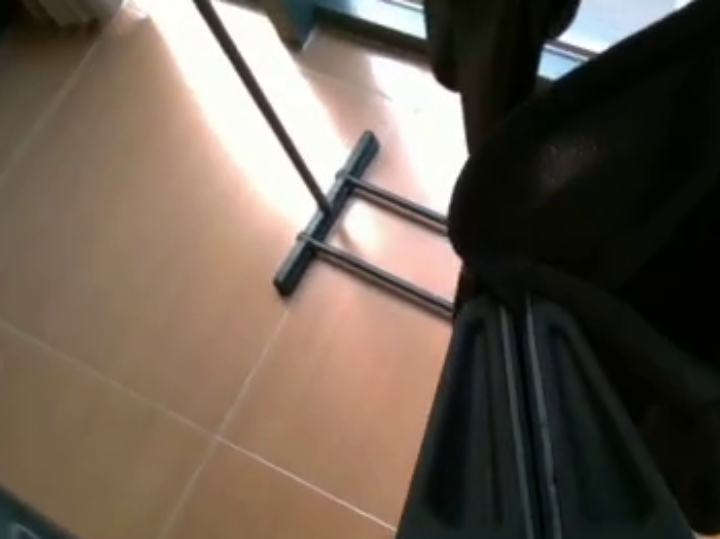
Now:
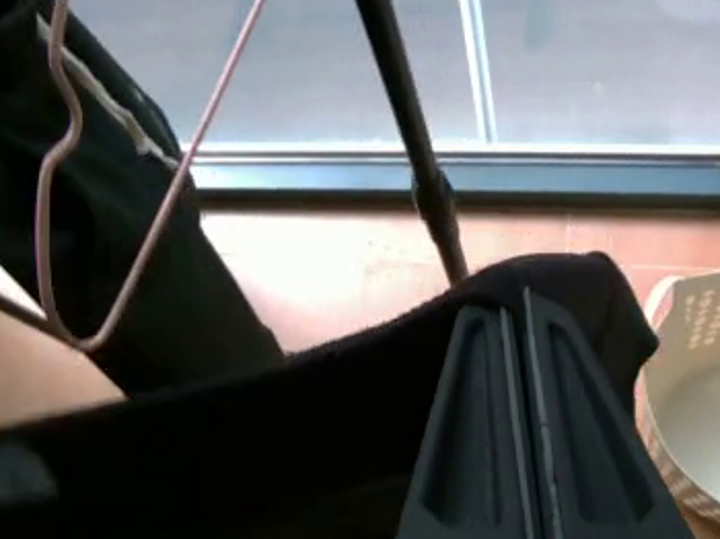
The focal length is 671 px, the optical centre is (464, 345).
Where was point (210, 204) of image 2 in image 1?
[435, 61]
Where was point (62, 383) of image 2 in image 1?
[245, 187]
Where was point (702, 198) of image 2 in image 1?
out of view
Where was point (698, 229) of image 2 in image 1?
out of view
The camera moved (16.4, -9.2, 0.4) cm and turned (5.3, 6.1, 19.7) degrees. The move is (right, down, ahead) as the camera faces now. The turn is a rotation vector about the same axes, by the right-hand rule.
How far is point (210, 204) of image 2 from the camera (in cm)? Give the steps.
In image 1: (435, 61)
Lens distortion: small
Corrected for the turn = (435, 61) rotated by (-5.3, -6.1, -19.7) degrees = (284, 164)
Disparity in x = 284 - 210 = 74 px
Pixels from centre = 284 - 464 = -180 px
Depth = (focal length * move right - pixels from centre * move ahead) / disparity = (671 * 16.4 - (-180) * 0.4) / 74 = (11004.4 - (-72)) / 74 = 11076.4 / 74 = 149.7 cm
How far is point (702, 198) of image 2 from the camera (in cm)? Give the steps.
In image 1: out of view, so can't triangulate
Estimated depth: about 135.3 cm
